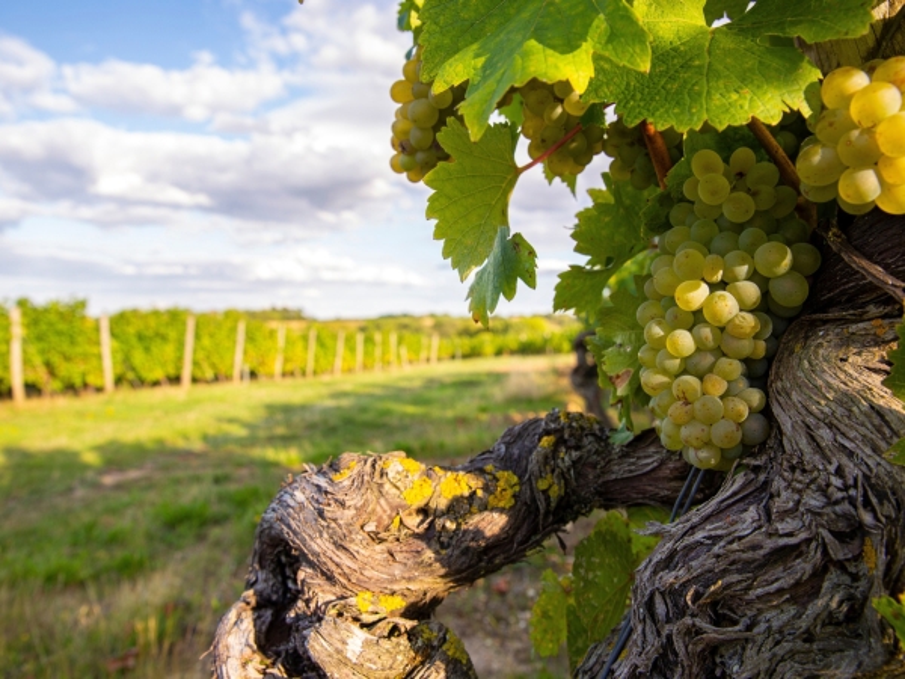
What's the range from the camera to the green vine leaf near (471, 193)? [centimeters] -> 38.6cm
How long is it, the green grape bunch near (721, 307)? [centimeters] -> 13.7cm
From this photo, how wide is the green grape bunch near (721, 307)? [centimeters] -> 6.5cm
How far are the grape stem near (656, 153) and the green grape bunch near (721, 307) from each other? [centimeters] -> 8.9cm
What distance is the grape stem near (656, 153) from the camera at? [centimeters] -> 38.3cm
